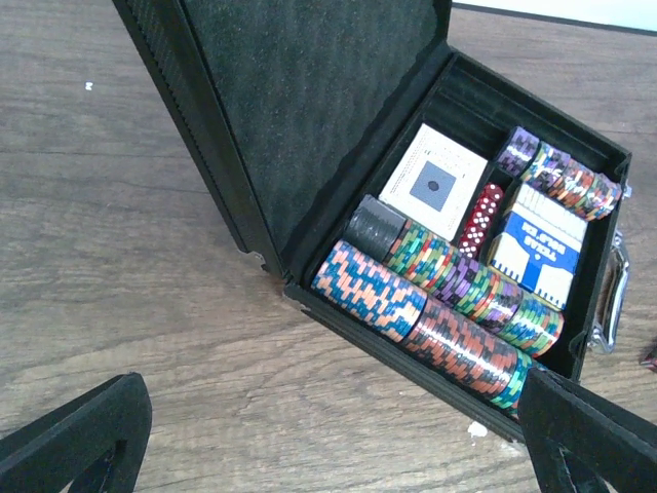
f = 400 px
<question>Say the depth of the surface at (x=318, y=103). Tell me briefly.</question>
<answer>It's about 24.0 centimeters away.</answer>
<question>Estimate the camera's range to the surface at (x=214, y=223). Tell me briefly.</question>
<answer>It's roughly 29.9 centimeters from the lens.</answer>
<question>How far does the surface at (x=270, y=471) lie from the point of view of this shot? Tell me briefly.</question>
<answer>24.2 centimeters from the camera.</answer>
<question>So how far away from us is the surface at (x=277, y=425) in this picture? Tell me briefly.</question>
<answer>25.3 centimeters.</answer>
<question>Estimate how far from the lens the surface at (x=623, y=402) is. Tell me briefly.</question>
<answer>30.9 centimeters from the camera.</answer>
<question>Camera distance of the surface at (x=99, y=408)? Tell me briefly.</question>
<answer>7.6 centimeters, roughly.</answer>
<question>How much distance separates the camera from the surface at (x=484, y=99)? Tell me briefly.</question>
<answer>Close to 39.4 centimeters.</answer>
